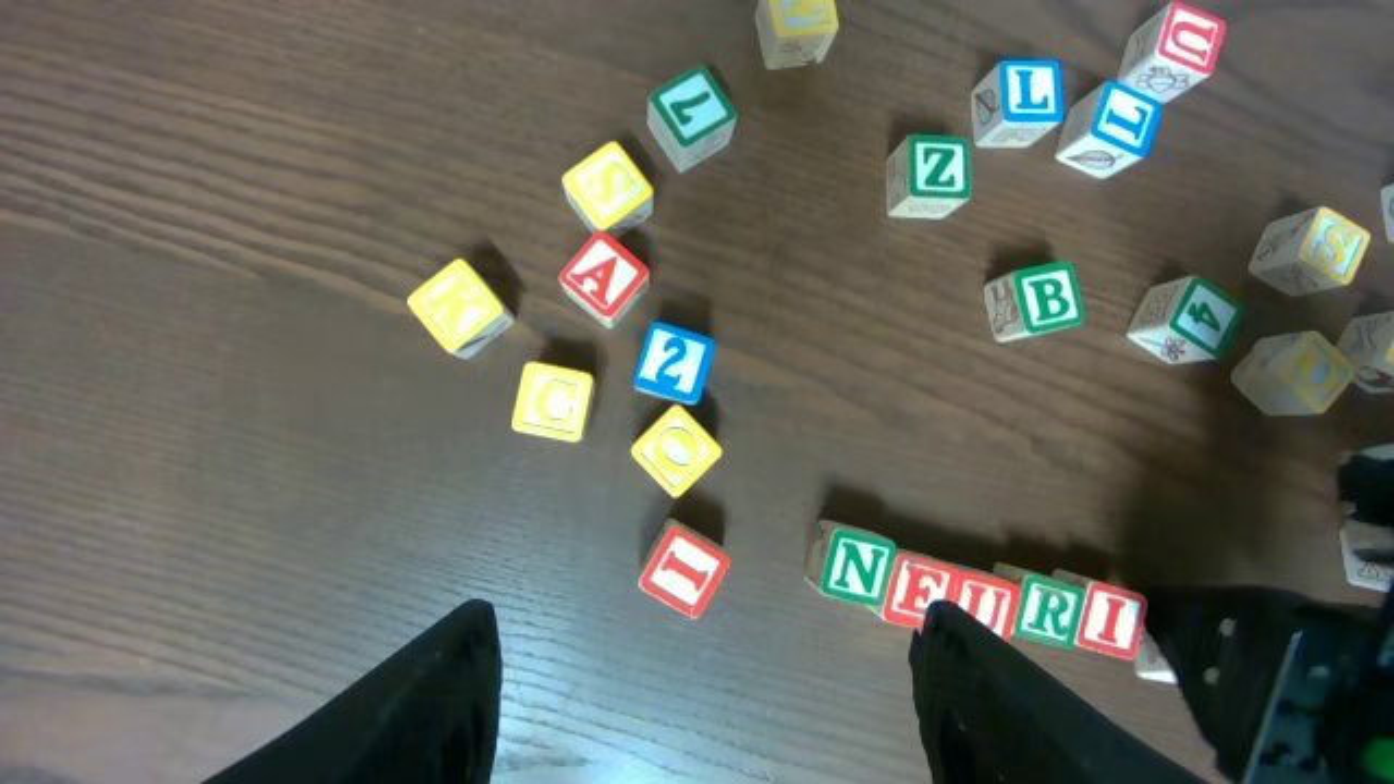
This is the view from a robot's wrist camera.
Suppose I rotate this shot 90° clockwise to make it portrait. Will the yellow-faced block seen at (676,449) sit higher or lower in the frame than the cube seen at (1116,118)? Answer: higher
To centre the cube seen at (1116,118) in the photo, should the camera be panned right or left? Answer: right
